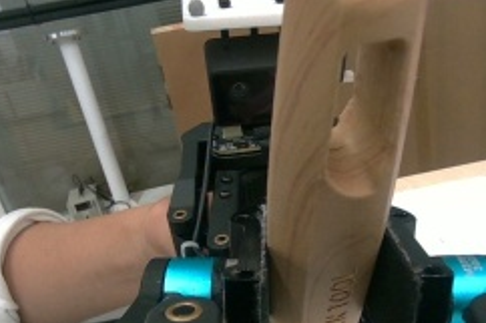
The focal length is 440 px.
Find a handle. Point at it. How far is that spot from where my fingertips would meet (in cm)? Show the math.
Where the fingertips would meet: at (307, 249), depth ≈ 11.2 cm
Handle: at (318, 237), depth ≈ 8.0 cm
Ahead = object depth - fingertip depth = 8.0 - 11.2 = -3.2 cm
Right of the fingertips ≈ 0.0 cm
Down from the fingertips ≈ -0.4 cm
Straight-line distance = √(ahead² + right² + down²) = √((-3.2)² + 0.0² + (-0.4)²) = 3.2 cm
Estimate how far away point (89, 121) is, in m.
2.020
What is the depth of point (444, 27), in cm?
171.2
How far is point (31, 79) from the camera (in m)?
2.239
